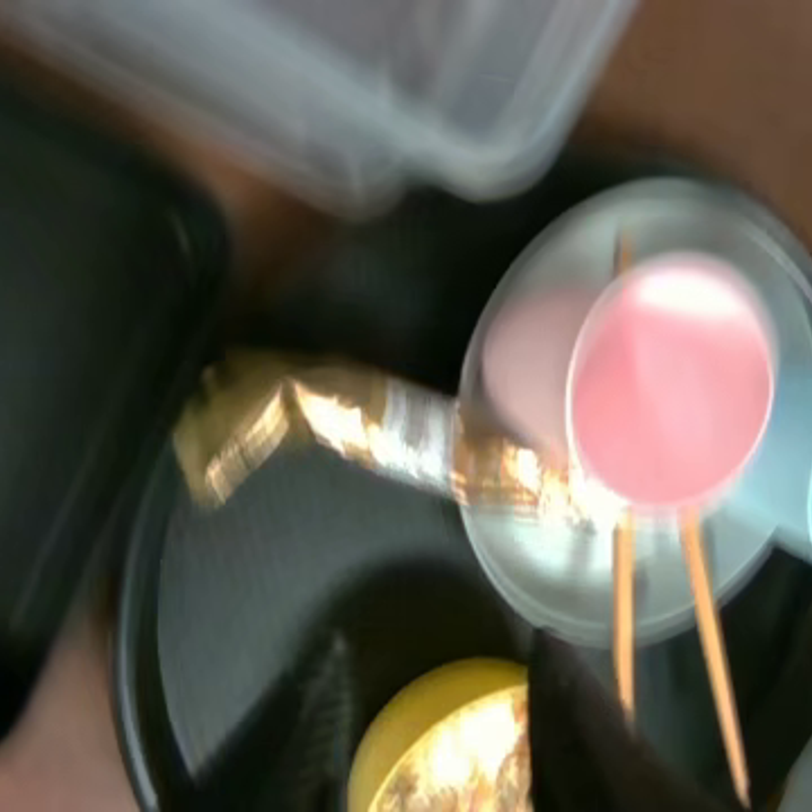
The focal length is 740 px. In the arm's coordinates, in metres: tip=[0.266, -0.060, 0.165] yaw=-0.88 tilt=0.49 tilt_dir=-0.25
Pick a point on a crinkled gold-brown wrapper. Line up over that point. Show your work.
Crinkled gold-brown wrapper: pixel (278, 402)
Spot straight below the gripper: (258, 444)
Error right in the image ~ 0.006 m
Error up in the image ~ 0.012 m
Image right, in the arm's axes = (cos(yaw), sin(yaw)) = (cos(-0.88), sin(-0.88)) = (0.637, -0.771)
Image up, in the arm's axes = (-sin(yaw), cos(yaw)) = (0.771, 0.637)
Move = error right * image right + error up * image up = 0.006 * (0.637, -0.771) + 0.012 * (0.771, 0.637) = (0.013, 0.003) m
Goal = tip + move = (0.266, -0.060) + (0.013, 0.003) = (0.279, -0.057) m
Distance to move = sqrt(0.013**2 + 0.003**2) = 0.013 m
Lined up already (within 0.02 m)? 0.013 < 0.02, so yes
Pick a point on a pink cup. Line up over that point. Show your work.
Pink cup: pixel (671, 373)
Spot straight below the gripper: (258, 444)
Error right in the image ~ 0.124 m
Error up in the image ~ 0.021 m
Image right, in the arm's axes = (cos(yaw), sin(yaw)) = (cos(-0.88), sin(-0.88)) = (0.637, -0.771)
Image up, in the arm's axes = (-sin(yaw), cos(yaw)) = (0.771, 0.637)
Move = error right * image right + error up * image up = 0.124 * (0.637, -0.771) + 0.021 * (0.771, 0.637) = (0.095, -0.082) m
Goal = tip + move = (0.266, -0.060) + (0.095, -0.082) = (0.361, -0.142) m
Distance to move = sqrt(0.095**2 + (-0.082)**2) = 0.125 m
Lined up already (within 0.02 m)? 0.125 >= 0.02, so no
